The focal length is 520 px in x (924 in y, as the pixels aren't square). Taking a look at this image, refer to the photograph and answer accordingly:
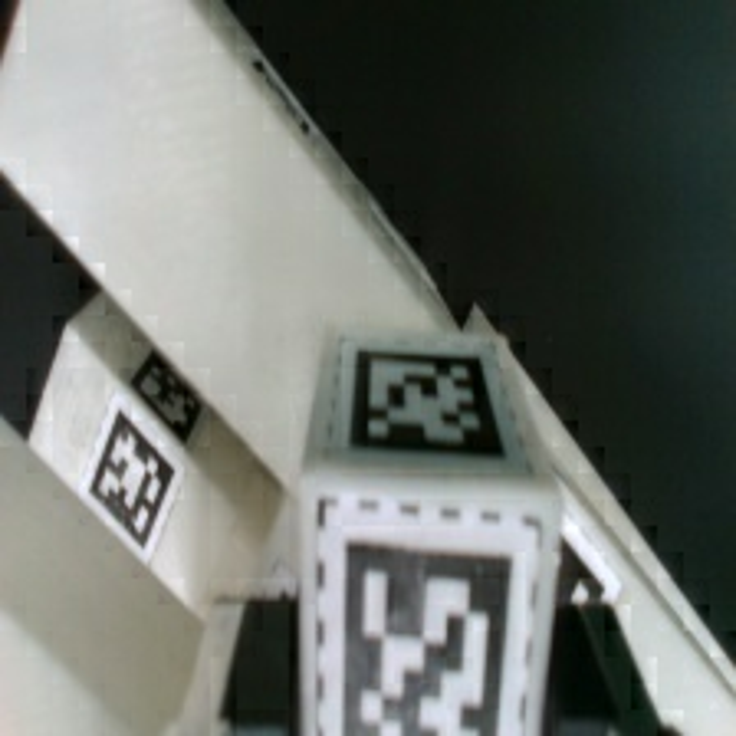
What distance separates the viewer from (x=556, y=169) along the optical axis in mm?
190

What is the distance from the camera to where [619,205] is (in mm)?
193

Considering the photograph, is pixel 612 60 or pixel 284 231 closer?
pixel 284 231

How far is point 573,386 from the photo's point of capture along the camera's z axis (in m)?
0.203

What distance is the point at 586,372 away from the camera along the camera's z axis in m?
0.202

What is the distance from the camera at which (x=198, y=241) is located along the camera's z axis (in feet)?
0.458

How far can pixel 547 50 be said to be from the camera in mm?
184

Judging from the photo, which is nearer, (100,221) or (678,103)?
(100,221)

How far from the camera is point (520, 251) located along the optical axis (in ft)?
0.635

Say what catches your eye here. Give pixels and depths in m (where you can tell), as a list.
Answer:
- tagged white block (422,560)
- broad white slanted bar (231,198): 0.138 m

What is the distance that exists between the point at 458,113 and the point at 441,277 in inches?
1.32

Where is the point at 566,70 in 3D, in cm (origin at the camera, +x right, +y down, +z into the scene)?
(6.9, -5.8, 18.5)

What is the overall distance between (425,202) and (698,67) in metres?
0.102

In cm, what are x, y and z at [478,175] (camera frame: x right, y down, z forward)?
(3.8, -3.8, 18.9)

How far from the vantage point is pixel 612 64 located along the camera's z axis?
0.186m

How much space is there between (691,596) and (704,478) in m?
0.030
